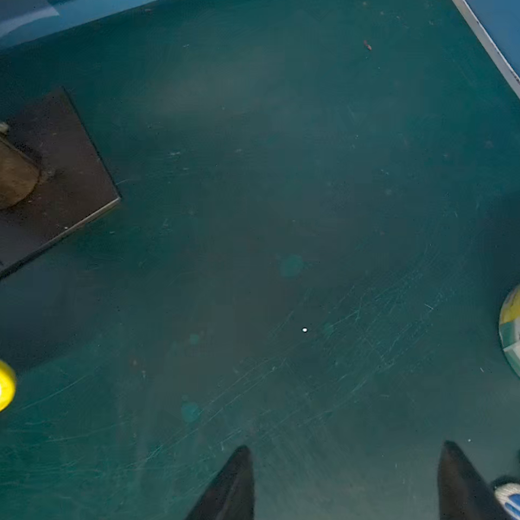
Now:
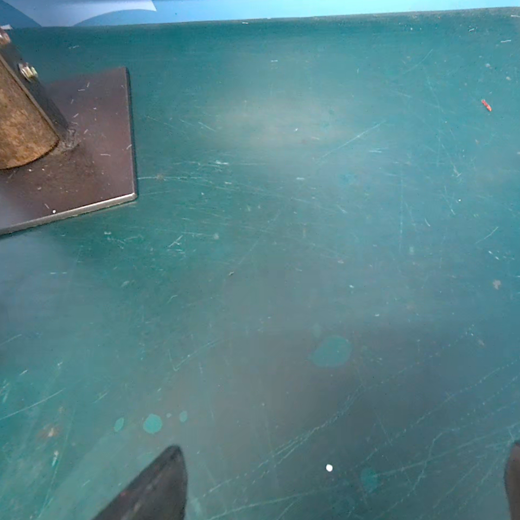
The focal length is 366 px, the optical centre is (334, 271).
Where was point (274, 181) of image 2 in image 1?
[219, 157]
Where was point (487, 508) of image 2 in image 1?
[395, 323]
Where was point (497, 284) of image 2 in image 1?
[389, 191]
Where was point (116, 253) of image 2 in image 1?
[125, 244]
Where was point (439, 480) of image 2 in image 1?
[368, 317]
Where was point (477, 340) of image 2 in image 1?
[380, 232]
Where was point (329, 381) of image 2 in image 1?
[294, 284]
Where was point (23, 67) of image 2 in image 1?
out of view
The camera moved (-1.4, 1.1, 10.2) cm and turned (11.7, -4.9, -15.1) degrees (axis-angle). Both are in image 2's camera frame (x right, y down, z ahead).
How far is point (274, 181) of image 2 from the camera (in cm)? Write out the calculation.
In image 1: (219, 157)
Lens distortion: small, but non-square pixels can throw off triangulation
Estimated depth ≈ 25.2 cm
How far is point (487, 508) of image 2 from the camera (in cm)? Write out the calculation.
In image 1: (395, 323)
Lens distortion: small, but non-square pixels can throw off triangulation
Estimated depth ≈ 15.3 cm
